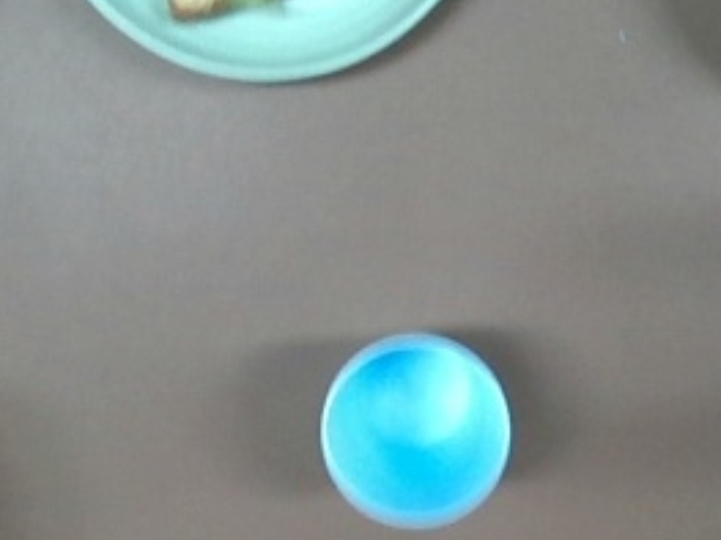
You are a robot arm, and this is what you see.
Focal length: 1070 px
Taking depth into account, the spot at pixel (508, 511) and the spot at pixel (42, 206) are 10in apart.
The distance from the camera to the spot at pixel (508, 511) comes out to 20in.
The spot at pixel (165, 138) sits 20in from the camera.
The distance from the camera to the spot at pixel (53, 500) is 21in.
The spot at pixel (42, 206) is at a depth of 20in.
